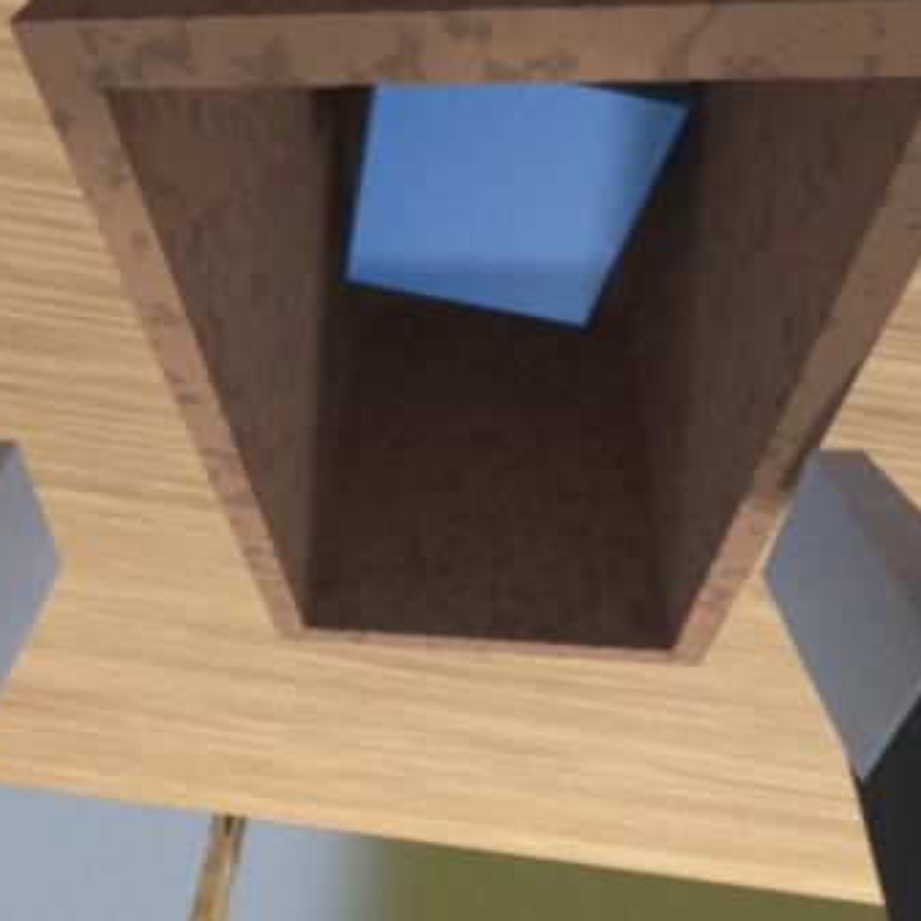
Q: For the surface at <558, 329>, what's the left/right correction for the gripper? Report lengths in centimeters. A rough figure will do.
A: right 3 cm
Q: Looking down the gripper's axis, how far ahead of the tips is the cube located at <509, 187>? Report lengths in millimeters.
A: approximately 47 mm
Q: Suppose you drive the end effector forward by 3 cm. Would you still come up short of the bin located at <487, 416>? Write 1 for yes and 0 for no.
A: 1
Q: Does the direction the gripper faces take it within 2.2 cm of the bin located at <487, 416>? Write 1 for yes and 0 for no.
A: 0
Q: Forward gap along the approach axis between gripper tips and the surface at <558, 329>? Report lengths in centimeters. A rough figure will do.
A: approximately 9 cm
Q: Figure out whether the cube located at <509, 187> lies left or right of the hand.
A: right
